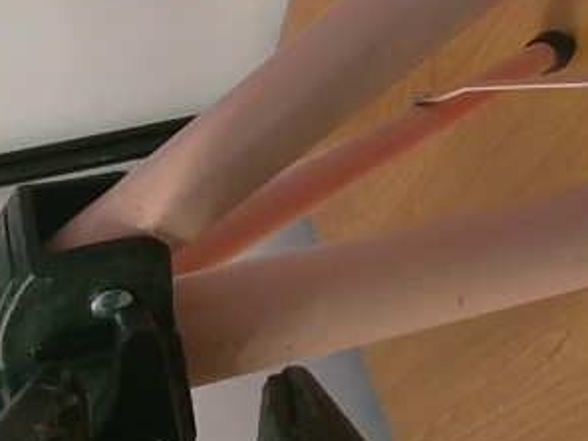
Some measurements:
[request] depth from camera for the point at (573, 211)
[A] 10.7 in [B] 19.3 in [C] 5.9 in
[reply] C
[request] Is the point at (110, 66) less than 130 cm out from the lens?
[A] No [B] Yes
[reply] B
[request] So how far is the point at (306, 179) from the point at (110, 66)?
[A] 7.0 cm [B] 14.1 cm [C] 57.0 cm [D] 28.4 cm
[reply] C
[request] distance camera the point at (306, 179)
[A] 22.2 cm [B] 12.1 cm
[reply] A
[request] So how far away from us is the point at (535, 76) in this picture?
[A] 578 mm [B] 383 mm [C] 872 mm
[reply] B
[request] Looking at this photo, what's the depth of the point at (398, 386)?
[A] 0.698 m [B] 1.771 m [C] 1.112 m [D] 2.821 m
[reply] A
